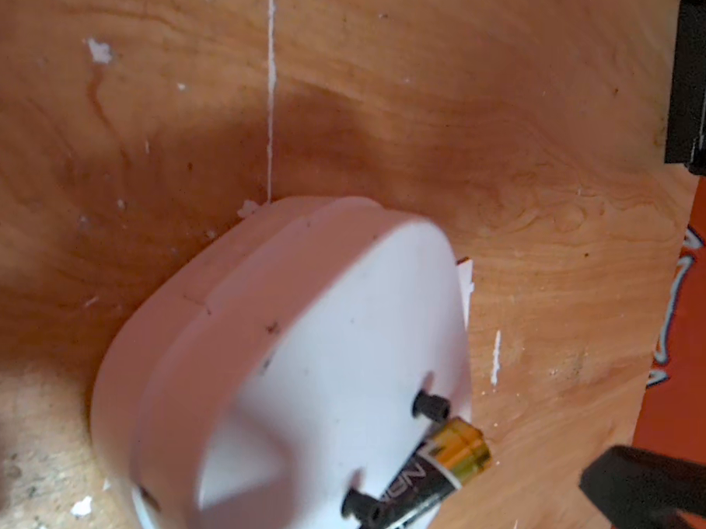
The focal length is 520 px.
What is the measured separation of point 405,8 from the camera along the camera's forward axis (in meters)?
0.167

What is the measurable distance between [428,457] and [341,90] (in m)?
0.093

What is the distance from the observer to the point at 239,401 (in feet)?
0.274

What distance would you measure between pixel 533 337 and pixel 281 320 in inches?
9.62

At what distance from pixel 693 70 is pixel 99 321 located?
0.431m

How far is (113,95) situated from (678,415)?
69.4 cm

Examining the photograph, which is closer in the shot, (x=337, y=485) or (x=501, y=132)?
(x=337, y=485)

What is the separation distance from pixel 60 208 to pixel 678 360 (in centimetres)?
68.8

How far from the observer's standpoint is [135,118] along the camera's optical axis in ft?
0.327

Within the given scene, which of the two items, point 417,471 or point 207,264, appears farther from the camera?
point 417,471

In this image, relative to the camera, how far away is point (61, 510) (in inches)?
3.87

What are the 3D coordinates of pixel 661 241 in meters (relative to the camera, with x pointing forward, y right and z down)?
(0.500, 0.239, -0.015)

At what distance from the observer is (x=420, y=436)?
0.447ft

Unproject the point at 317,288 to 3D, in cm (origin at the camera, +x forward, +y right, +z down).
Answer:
(9.7, -0.7, 0.4)

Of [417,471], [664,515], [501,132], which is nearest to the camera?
[417,471]

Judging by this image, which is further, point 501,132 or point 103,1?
point 501,132

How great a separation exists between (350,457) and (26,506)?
6.8cm

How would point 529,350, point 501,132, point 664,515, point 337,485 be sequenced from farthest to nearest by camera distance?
point 529,350
point 501,132
point 664,515
point 337,485

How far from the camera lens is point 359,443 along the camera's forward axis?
0.114 m

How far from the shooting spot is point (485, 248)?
0.242 m

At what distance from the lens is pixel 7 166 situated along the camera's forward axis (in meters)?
0.081

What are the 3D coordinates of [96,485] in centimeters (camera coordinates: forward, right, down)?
(10.4, -5.6, 4.6)

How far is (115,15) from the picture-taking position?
0.093 meters
